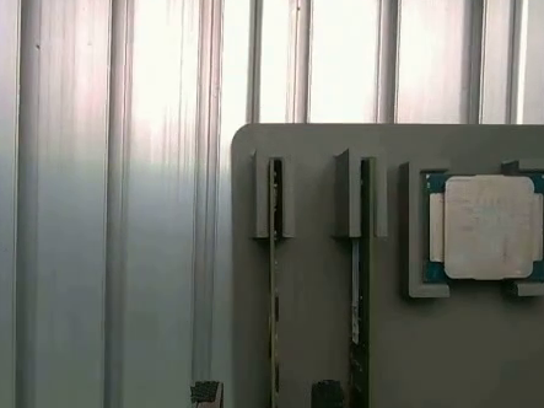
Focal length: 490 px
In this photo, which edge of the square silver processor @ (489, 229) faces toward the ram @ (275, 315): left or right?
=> left
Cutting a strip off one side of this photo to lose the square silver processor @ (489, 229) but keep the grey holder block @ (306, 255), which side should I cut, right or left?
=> right
